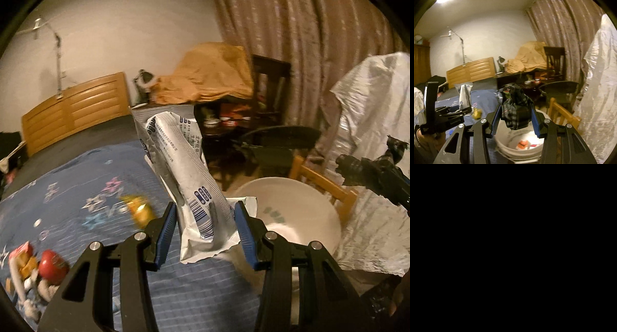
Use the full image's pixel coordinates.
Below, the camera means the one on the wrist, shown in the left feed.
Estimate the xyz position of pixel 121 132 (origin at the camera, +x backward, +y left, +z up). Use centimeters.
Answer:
(-102.6, 63.8, 27.5)

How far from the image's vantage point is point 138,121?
4.59 inches

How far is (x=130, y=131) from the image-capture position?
101.6cm

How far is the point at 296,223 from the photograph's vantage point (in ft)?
1.218

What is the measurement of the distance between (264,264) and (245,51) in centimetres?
176.2

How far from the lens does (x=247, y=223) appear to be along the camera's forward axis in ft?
0.291

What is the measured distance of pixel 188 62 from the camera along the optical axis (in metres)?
1.433

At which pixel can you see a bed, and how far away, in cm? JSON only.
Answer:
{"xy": [76, 183], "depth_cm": 44.7}

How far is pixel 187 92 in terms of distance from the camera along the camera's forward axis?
1270 millimetres

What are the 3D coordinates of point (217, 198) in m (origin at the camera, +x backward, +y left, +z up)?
(-0.111, -0.008, -0.021)

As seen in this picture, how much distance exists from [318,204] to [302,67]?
100.4cm

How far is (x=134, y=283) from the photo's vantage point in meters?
0.043

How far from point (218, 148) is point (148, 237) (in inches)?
49.73

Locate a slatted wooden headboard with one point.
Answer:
[74, 110]

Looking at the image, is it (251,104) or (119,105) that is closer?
(251,104)

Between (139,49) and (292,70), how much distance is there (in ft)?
5.305

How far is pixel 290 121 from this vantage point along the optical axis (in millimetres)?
1087

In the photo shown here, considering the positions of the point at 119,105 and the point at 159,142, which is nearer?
the point at 159,142

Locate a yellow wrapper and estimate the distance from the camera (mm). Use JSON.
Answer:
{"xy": [140, 210], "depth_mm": 290}

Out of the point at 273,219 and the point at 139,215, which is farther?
the point at 273,219
